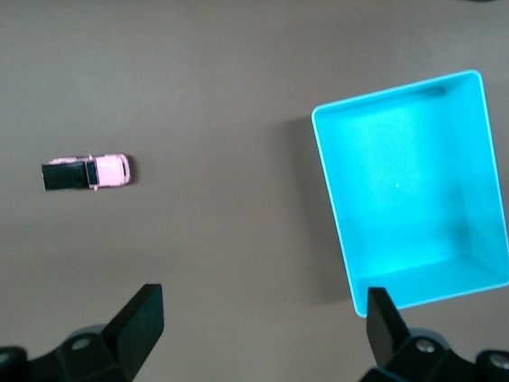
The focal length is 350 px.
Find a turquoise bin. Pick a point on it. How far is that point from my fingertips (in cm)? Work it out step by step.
Where the fingertips would meet: pixel (267, 293), depth ~ 16.4 cm
Turquoise bin: pixel (408, 158), depth ~ 58.9 cm
Ahead = object depth - fingertip depth = 58.9 - 16.4 = 42.5 cm
Right of the fingertips ~ 20.9 cm
Down from the fingertips ~ -7.4 cm
Straight-line distance = sqrt(ahead**2 + right**2 + down**2) = sqrt(42.5**2 + 20.9**2 + (-7.4)**2) = 47.9 cm
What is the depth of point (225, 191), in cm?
59.8
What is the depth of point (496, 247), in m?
0.53
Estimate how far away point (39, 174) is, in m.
0.60
